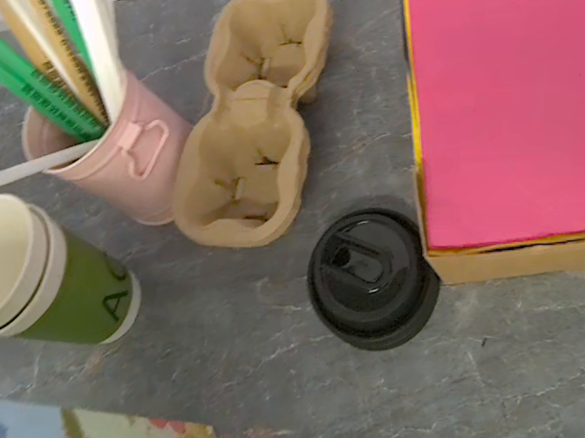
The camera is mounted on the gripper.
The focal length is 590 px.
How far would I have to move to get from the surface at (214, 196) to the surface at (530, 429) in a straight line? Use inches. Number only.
10.7
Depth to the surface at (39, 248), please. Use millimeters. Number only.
397
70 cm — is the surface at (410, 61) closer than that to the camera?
yep
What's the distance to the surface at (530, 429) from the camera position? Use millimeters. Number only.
349
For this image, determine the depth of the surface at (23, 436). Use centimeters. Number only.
28.1
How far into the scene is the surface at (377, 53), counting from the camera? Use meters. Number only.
0.479
